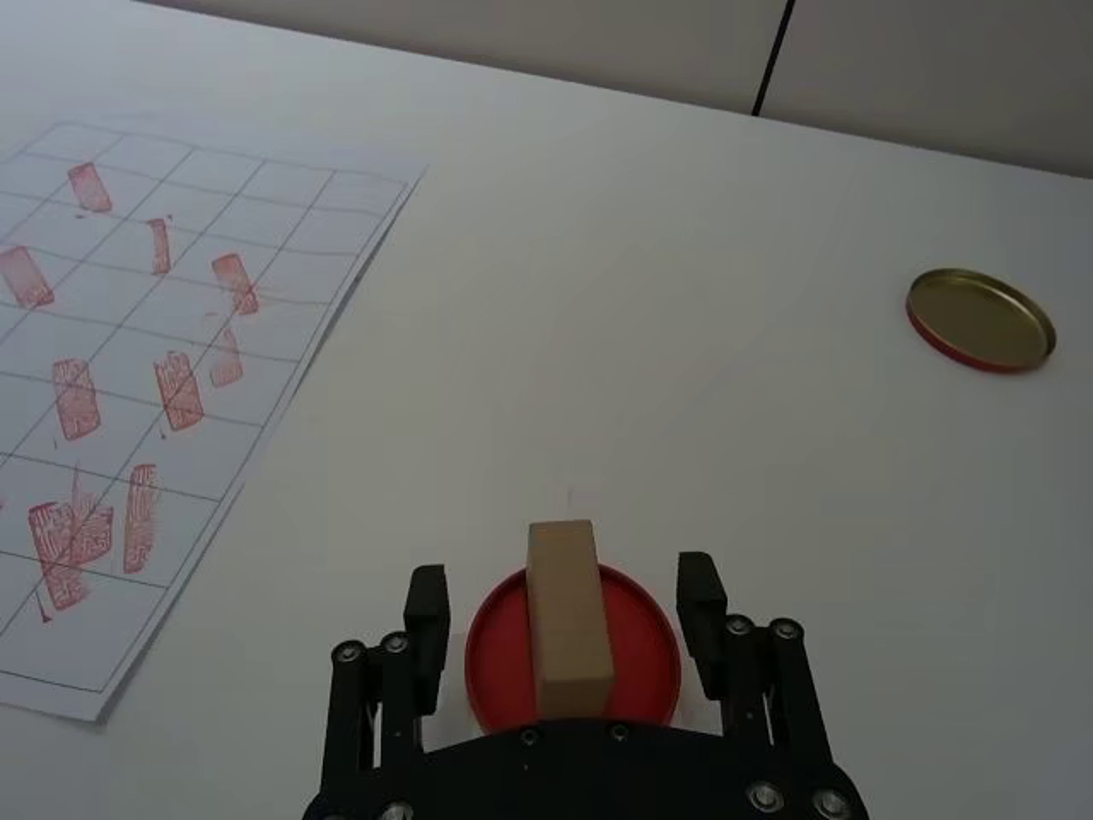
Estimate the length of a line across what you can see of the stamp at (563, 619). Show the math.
Real span ≈ 1.9 cm
Opposite edges: (531, 622), (605, 616)
Span in pixels = sqrt((605 - 531)^2 + (622 - 616)^2) = 74 px
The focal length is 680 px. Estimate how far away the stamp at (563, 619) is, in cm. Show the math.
Depth = focal length * real span / span in pixels = 680 * 1.9 / 74 = 17.5 cm
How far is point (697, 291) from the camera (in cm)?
31.3
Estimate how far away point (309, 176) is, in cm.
34.1
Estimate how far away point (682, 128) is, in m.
0.39
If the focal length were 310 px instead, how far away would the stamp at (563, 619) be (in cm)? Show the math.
Depth = focal length * real span / span in pixels = 310 * 1.9 / 74 = 8.0 cm
